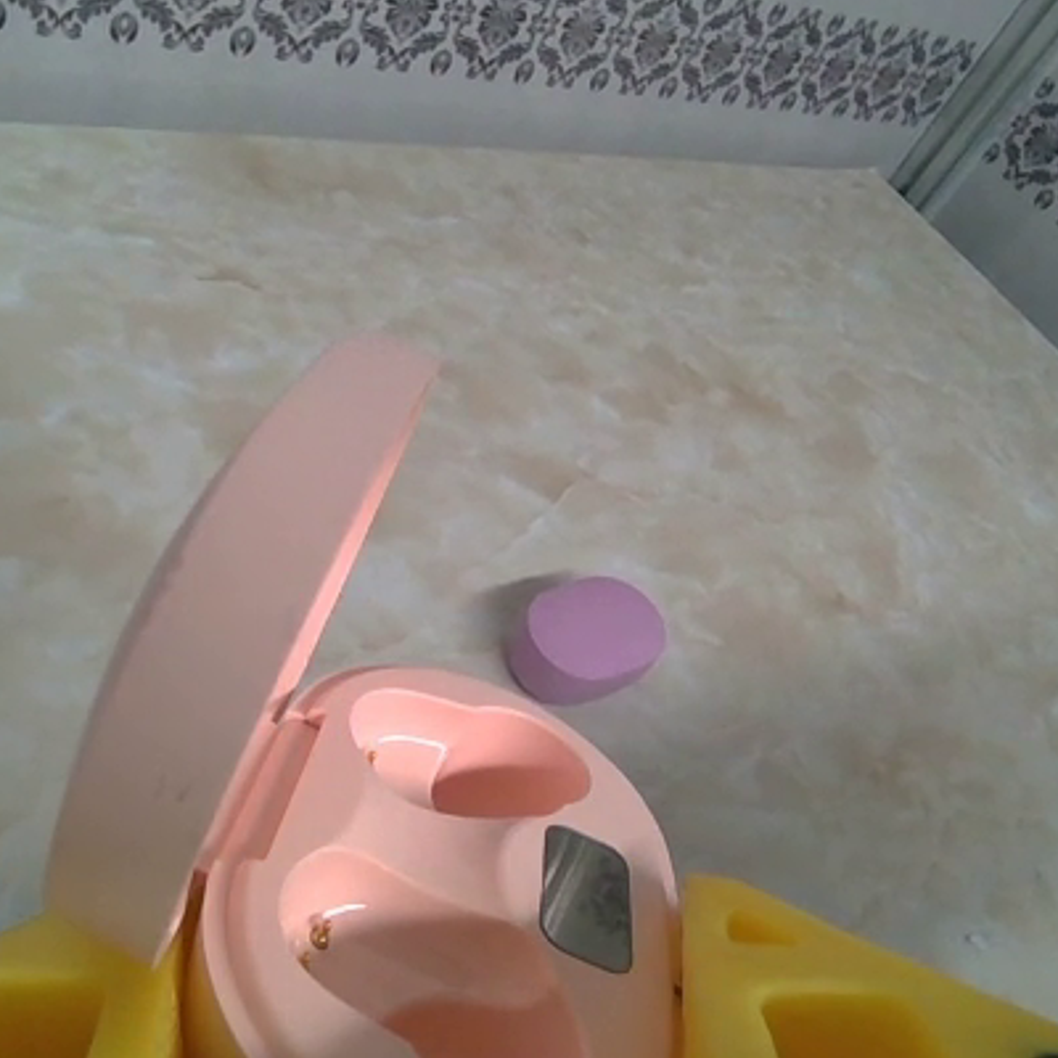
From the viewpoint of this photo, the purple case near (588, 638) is 0.373m away.
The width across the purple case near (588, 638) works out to 0.061m.
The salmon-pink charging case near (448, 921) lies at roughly 0.083m from the camera.
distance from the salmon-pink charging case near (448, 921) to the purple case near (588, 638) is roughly 0.295m
